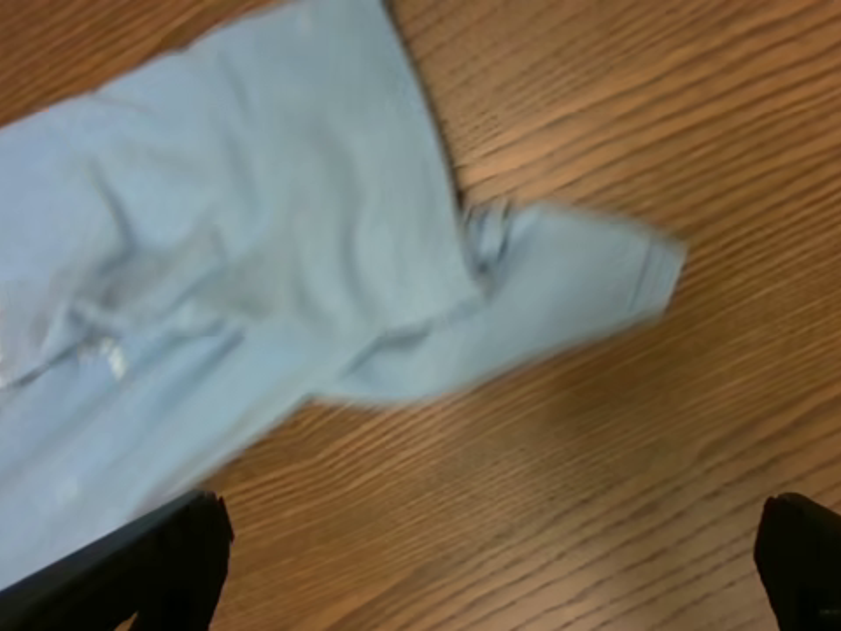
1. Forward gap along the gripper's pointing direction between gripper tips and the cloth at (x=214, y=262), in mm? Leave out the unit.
186
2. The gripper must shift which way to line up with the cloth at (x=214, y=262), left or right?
left
